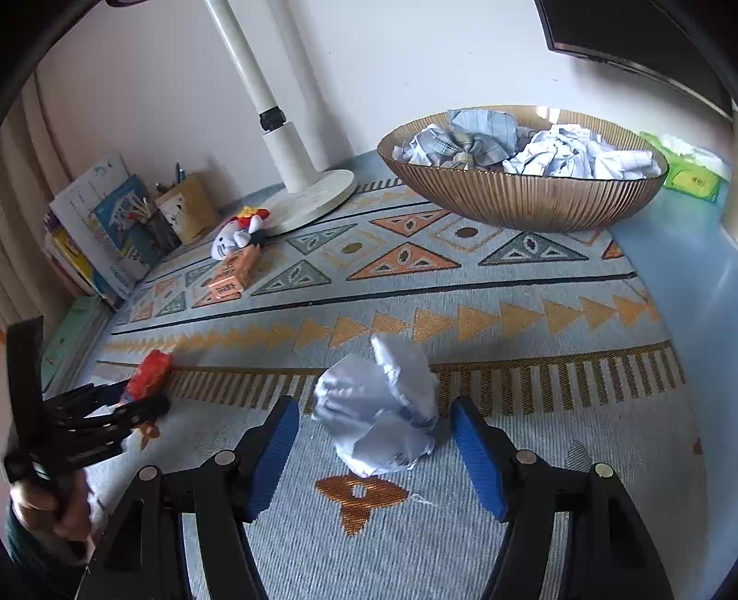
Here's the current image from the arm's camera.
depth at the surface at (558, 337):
13.2 centimeters.
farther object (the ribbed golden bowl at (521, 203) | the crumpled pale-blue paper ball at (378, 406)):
The ribbed golden bowl.
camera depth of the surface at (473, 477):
8.3 centimeters.
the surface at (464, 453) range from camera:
9.5 centimeters.
